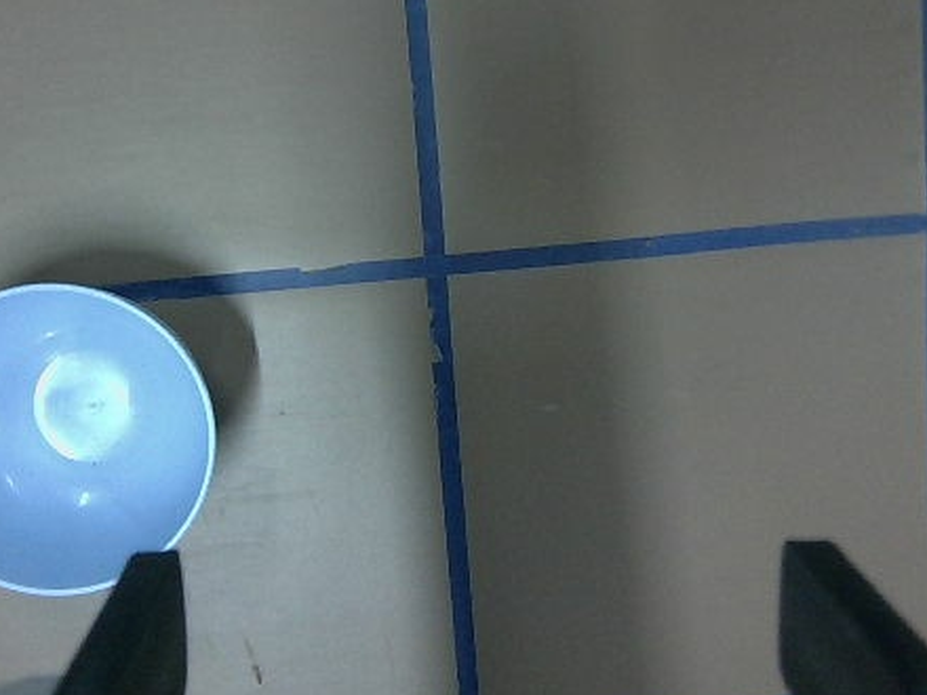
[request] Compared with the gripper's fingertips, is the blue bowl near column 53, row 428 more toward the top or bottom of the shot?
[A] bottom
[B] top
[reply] B
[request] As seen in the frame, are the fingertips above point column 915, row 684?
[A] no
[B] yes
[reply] B
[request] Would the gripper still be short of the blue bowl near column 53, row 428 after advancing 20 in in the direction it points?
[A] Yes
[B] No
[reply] B
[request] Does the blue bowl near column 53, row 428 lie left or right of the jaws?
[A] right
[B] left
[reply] B
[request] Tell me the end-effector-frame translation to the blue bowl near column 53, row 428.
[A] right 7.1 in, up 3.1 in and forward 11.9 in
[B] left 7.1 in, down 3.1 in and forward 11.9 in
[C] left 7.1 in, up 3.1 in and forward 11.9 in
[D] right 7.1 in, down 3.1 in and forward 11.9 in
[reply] B
